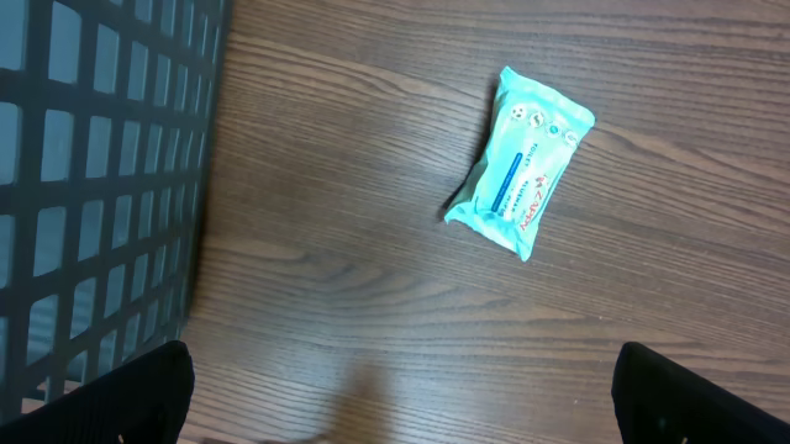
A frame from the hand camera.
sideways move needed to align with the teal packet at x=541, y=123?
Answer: 109 mm right
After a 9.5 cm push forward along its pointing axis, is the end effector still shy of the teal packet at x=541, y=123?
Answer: Yes
